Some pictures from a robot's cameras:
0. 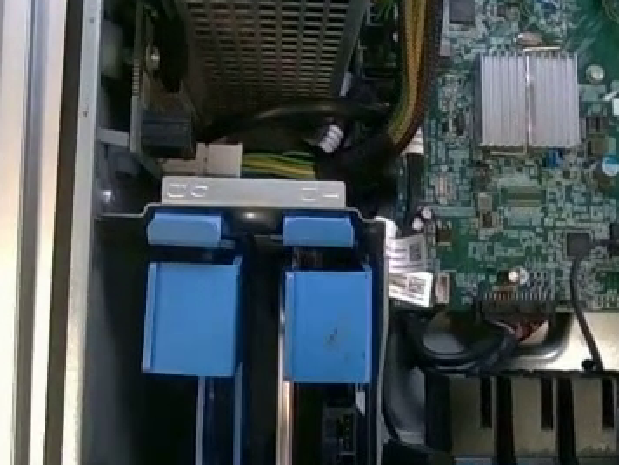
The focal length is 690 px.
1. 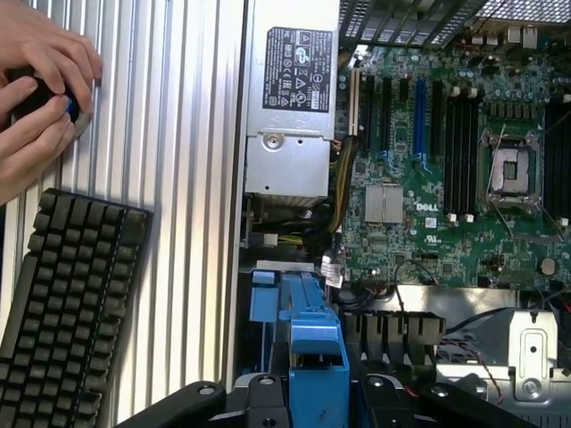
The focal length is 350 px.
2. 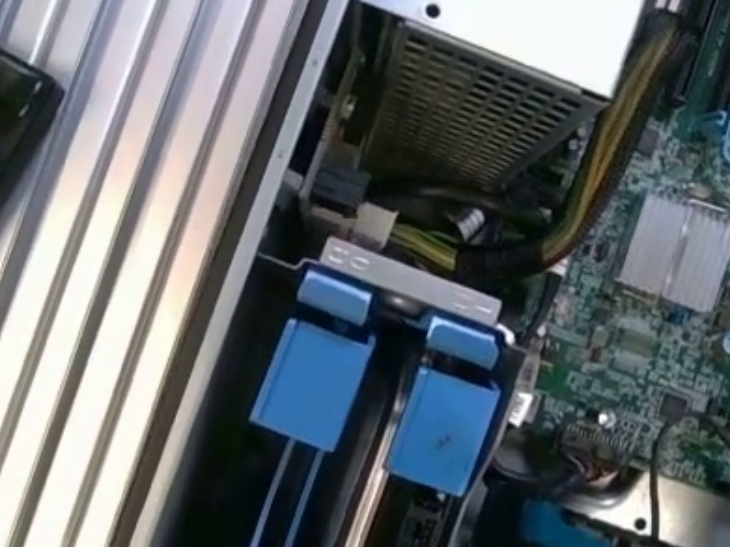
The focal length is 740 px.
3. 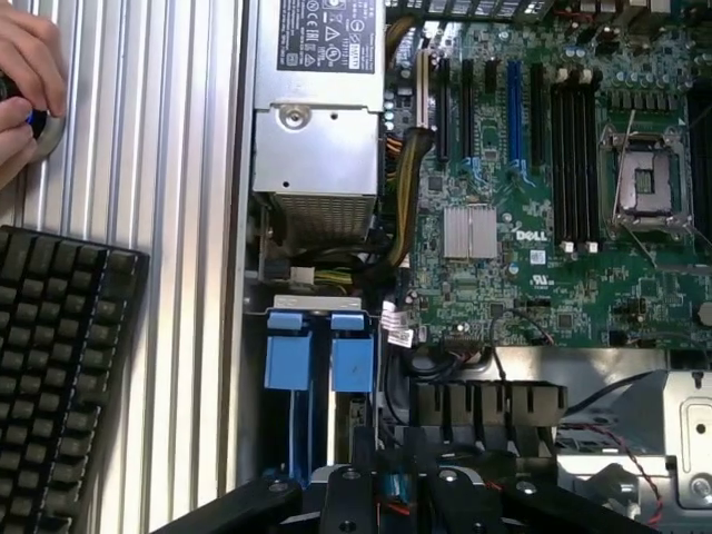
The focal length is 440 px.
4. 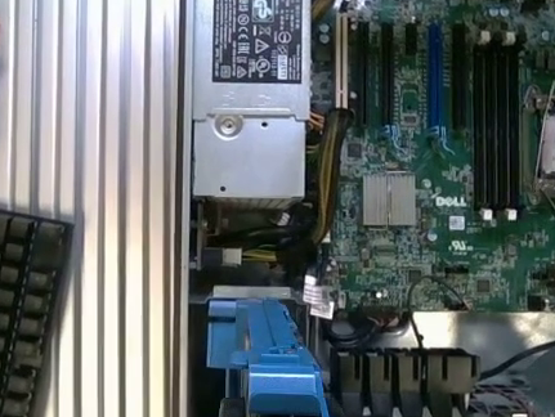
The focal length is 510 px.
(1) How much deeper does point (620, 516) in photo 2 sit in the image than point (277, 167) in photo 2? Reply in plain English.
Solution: About 157 millimeters.
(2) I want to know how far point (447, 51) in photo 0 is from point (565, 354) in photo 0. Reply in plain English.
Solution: Straight line: 147 millimeters.
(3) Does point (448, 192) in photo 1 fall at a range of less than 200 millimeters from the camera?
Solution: no
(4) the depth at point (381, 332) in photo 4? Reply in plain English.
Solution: 436 millimeters, roughly.
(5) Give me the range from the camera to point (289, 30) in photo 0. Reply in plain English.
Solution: Somewhere near 200 millimeters.
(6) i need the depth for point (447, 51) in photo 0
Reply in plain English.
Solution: 307 millimeters.
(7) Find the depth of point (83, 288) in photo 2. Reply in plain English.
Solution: Depth: 325 millimeters.
